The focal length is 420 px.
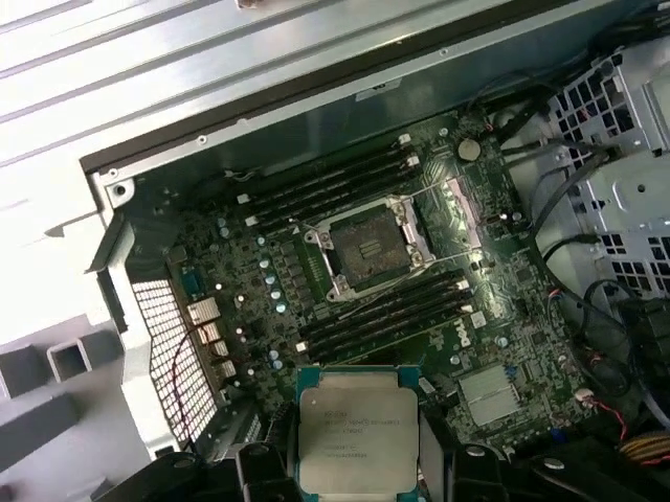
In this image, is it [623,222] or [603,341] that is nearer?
[623,222]

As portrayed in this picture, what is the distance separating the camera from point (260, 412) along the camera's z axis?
1.197 feet

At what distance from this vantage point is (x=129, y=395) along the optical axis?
21.4cm

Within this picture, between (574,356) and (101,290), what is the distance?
0.381 m

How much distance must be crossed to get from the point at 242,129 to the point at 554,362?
0.336m

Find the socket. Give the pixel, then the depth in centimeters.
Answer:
[367,246], 36.8 centimeters

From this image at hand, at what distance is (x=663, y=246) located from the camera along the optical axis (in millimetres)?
317

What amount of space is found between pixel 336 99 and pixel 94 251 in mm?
151

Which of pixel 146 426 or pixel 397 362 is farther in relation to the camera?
pixel 397 362

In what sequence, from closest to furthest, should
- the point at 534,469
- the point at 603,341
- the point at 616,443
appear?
the point at 534,469 < the point at 616,443 < the point at 603,341

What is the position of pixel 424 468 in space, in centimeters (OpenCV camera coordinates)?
(3.0, 7.0, 13.7)

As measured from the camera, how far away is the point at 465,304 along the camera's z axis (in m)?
0.361

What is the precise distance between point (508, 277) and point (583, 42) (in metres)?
0.200

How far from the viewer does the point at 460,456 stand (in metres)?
0.108

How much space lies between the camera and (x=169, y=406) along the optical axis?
23.1 cm

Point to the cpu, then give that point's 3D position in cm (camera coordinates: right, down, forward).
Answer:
(356, 429), at (0.8, 6.2, 14.8)

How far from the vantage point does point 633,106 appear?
29.7cm

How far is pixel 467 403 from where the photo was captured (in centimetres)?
36.6

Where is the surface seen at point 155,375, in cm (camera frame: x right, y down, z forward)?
(-9.9, 6.7, 23.0)
